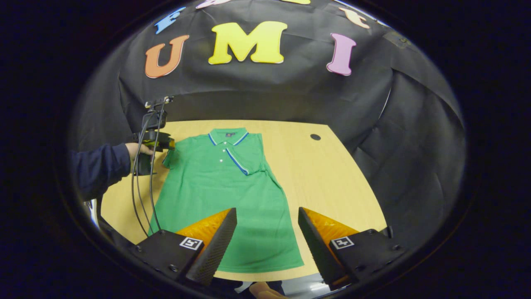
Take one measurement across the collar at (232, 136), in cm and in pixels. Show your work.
True span: about 16.8 cm
Endpoints: (209, 137), (246, 136)
Span in pixels = sqrt((246 - 209)^2 + (137 - 136)^2) = 37 px
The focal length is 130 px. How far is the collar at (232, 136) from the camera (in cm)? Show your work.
Depth = focal length * true span / span in pixels = 130 * 16.8 / 37 = 59.0 cm
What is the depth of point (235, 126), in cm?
65.9
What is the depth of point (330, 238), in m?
0.074
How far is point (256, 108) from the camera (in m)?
0.666
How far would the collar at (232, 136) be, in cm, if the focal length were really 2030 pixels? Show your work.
Depth = focal length * true span / span in pixels = 2030 * 16.8 / 37 = 921.7 cm
